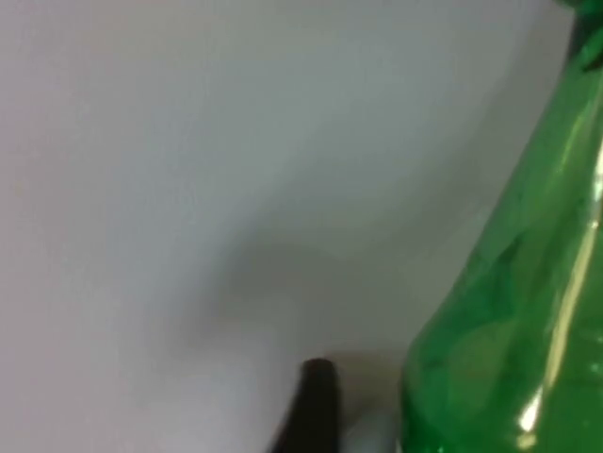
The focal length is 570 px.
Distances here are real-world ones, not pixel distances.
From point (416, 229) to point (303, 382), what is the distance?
0.042 metres

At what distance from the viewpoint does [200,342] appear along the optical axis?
0.129 m

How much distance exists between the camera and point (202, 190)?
0.123 metres

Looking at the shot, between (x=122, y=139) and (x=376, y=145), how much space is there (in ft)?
0.176

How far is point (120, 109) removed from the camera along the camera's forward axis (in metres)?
0.120

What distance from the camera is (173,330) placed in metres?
0.128

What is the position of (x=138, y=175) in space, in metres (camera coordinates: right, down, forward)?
(-0.035, -0.014, 0.123)

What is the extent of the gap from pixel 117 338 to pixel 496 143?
0.303 ft

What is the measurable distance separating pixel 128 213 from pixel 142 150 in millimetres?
14

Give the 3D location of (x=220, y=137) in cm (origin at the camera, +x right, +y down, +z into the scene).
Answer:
(-1.7, -2.2, 12.1)

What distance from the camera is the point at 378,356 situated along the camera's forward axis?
0.423 ft

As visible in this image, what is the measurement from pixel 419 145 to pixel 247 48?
0.041m

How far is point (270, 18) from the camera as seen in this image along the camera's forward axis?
0.117 metres

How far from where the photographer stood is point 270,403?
131 mm

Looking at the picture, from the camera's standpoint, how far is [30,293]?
12.7 centimetres

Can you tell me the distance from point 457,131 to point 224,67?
50mm

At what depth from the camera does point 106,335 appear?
129mm

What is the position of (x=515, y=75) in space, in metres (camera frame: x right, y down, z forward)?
(0.044, -0.034, 0.119)
